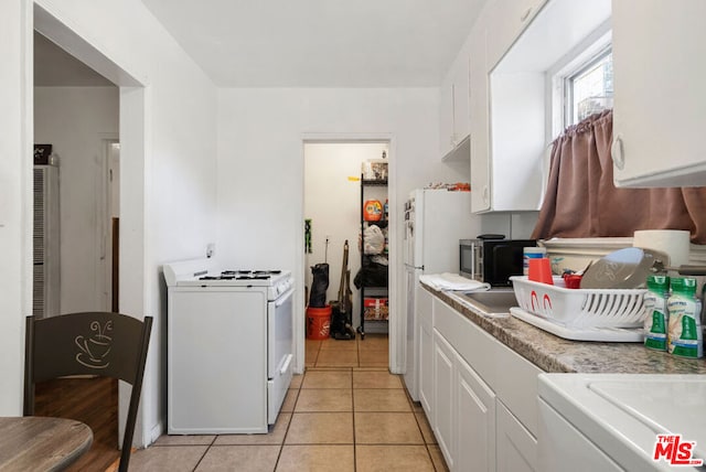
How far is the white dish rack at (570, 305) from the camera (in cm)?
107.1
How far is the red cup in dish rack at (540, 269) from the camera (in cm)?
140.7
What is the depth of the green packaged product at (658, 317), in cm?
98.0
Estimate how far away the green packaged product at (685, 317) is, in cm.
91.5
